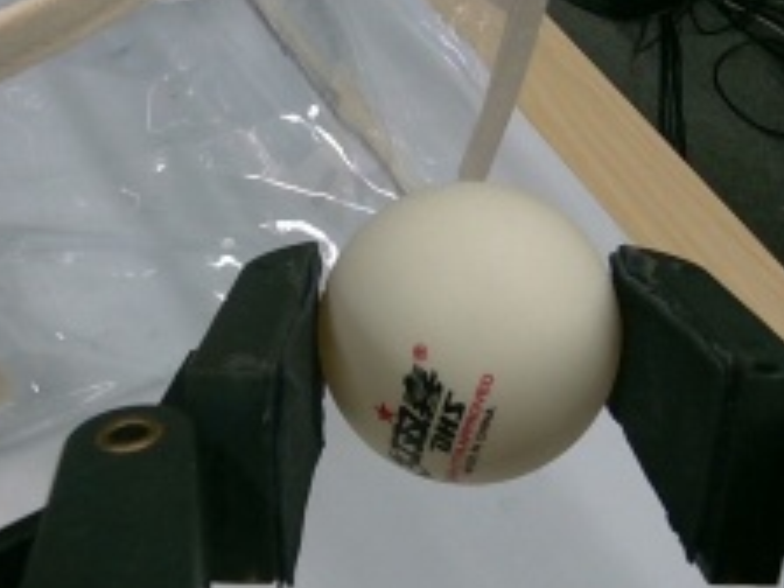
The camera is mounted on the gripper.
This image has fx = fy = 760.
Prompt: Which sits closer to the camera, the white ping-pong ball at x=470, y=323 or the bag at x=26, y=113, in this frame?
Response: white ping-pong ball

Prompt: Before I pick it up, is the white ping-pong ball at x=470, y=323 wider than 3in? Yes or no?
Response: No.

